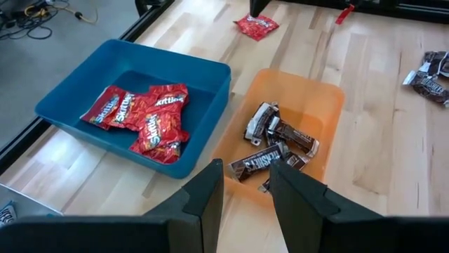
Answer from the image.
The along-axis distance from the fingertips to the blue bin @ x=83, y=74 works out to 30 cm.
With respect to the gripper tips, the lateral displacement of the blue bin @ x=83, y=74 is 26 cm to the left.
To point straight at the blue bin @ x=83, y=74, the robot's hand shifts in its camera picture up.
